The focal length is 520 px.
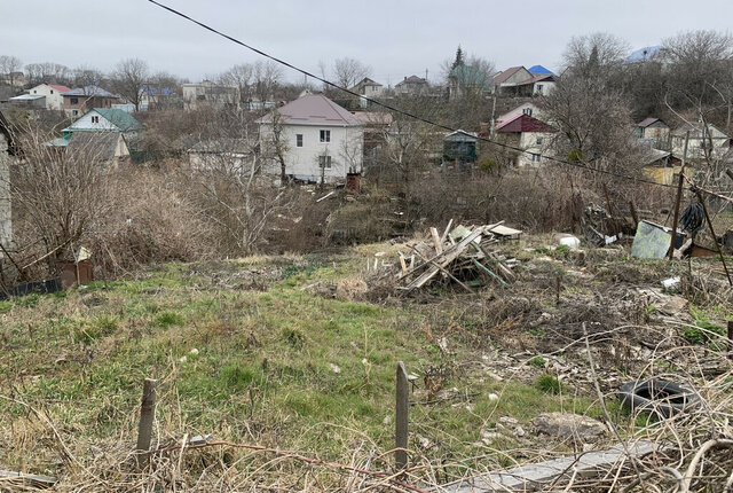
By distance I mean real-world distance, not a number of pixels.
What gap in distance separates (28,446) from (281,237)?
19887 mm

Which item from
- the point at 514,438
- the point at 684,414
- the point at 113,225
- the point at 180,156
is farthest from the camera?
the point at 180,156

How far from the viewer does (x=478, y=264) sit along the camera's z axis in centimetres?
1025

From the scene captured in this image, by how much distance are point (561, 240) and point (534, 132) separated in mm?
21457

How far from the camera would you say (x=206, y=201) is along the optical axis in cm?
2114

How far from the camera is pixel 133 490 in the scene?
8.57 feet

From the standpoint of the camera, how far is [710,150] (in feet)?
46.0

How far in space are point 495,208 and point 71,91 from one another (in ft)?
235

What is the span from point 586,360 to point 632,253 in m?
7.32

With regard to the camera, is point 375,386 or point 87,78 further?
point 87,78

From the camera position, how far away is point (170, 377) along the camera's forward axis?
475cm

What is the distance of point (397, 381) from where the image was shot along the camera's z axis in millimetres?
2910

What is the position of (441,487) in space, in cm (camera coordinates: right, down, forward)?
(37, 117, 252)

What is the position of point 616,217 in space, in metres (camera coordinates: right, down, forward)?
(7.61, -0.89, 15.73)

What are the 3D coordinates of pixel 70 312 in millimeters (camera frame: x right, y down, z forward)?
(-4403, 979, 7691)

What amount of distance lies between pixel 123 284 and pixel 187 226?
5349mm

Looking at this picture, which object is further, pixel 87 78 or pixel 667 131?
pixel 87 78

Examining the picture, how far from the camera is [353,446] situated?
427cm

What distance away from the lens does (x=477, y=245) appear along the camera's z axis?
10492 millimetres

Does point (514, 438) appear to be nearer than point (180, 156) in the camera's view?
Yes

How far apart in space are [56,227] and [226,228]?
9390mm

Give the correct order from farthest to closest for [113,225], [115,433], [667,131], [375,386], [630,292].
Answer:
1. [667,131]
2. [113,225]
3. [630,292]
4. [375,386]
5. [115,433]

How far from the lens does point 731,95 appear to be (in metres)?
34.1
